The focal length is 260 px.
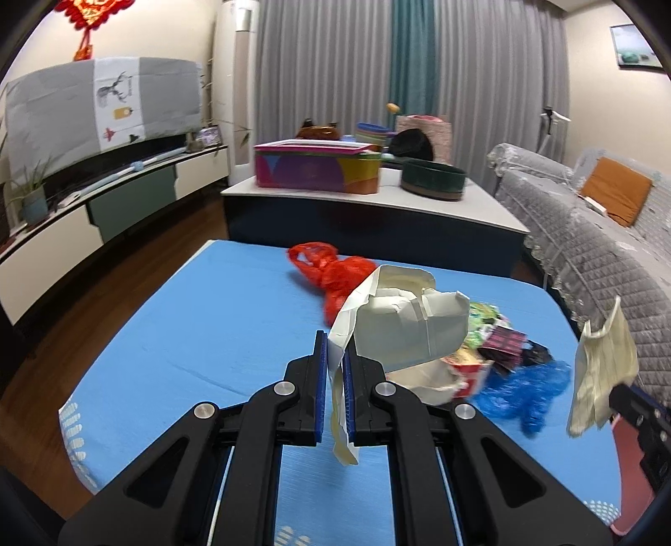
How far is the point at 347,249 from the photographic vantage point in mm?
460

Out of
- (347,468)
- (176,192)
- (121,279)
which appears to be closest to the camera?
(347,468)

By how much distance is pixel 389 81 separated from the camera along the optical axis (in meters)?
1.650

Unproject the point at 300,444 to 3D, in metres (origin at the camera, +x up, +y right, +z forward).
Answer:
(-0.051, -0.011, 0.065)

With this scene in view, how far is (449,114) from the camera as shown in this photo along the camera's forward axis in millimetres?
1695

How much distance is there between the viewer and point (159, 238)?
125.0 centimetres

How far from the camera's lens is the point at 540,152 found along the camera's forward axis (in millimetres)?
1553

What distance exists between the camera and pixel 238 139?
1.669 metres

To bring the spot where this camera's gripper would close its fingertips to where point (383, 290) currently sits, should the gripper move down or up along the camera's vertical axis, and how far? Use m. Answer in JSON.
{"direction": "up", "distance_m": 0.024}

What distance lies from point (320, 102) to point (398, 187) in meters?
1.878

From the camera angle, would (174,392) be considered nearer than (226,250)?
Yes

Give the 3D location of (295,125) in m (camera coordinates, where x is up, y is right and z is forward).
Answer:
(1.310, -0.359, 2.006)

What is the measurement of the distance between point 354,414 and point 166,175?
1.511m

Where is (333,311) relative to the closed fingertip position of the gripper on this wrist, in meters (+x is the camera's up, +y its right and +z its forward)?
(-0.009, -0.003, 0.170)

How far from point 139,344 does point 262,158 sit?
14.97 inches

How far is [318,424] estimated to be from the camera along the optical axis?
6.7cm

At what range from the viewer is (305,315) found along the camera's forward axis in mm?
327

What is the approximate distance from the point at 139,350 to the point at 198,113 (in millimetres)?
1753

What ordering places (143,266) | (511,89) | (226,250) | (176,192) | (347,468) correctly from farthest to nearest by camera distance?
(511,89)
(176,192)
(143,266)
(226,250)
(347,468)

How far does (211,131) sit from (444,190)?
173.8cm

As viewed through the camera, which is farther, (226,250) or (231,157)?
(231,157)

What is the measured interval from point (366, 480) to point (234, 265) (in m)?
0.369

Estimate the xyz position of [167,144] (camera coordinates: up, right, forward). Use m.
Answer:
(0.794, -1.039, 1.188)

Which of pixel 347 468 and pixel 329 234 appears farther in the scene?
pixel 329 234

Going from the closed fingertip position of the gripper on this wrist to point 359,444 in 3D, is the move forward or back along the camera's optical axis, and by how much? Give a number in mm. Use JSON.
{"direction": "back", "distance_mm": 65}

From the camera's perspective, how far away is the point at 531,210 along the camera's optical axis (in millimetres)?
1024

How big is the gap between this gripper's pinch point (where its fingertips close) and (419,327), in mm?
61
